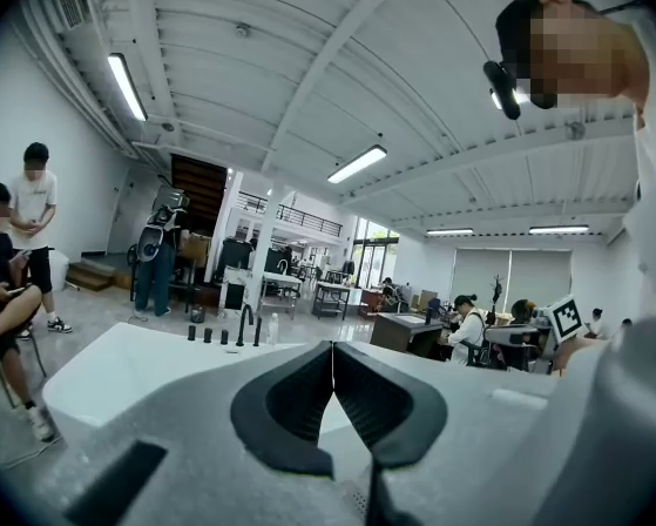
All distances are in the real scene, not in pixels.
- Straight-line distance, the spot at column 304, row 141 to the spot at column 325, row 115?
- 0.61 metres.
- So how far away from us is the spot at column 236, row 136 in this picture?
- 1.89 metres.
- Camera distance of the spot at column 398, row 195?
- 3.15 metres.
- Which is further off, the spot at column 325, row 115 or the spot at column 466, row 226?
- The spot at column 466, row 226.
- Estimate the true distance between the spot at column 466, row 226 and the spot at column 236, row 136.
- 4.89 metres.
